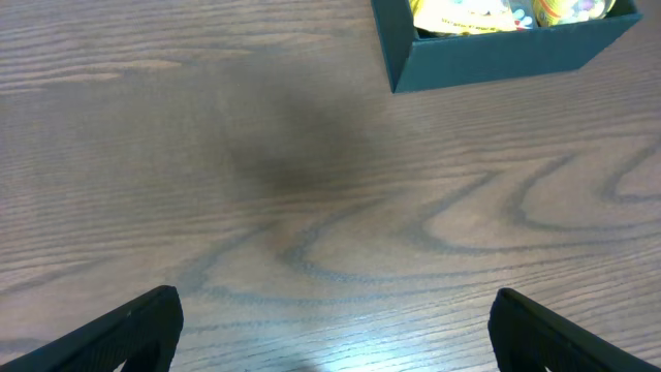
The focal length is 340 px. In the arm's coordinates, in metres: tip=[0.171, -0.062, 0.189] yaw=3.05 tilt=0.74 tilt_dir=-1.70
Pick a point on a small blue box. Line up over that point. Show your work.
Small blue box: pixel (435, 62)
Spot straight below the gripper: (323, 291)
Error right in the image ≈ 0.094 m
Error up in the image ≈ 0.191 m
Image right, in the arm's axes = (cos(yaw), sin(yaw)) = (cos(3.05), sin(3.05)) = (-0.996, 0.091)
Image up, in the arm's axes = (-sin(yaw), cos(yaw)) = (-0.091, -0.996)
Move = error right × image right + error up × image up = 0.094 × (-0.996, 0.091) + 0.191 × (-0.091, -0.996) = (-0.111, -0.182) m
Target = tip + move = (0.171, -0.062) + (-0.111, -0.182) = (0.060, -0.244) m
Length of the move = √((-0.111)² + (-0.182)²) = 0.213 m
Lined up already (within 0.02 m)? 0.213 ≥ 0.02, so no
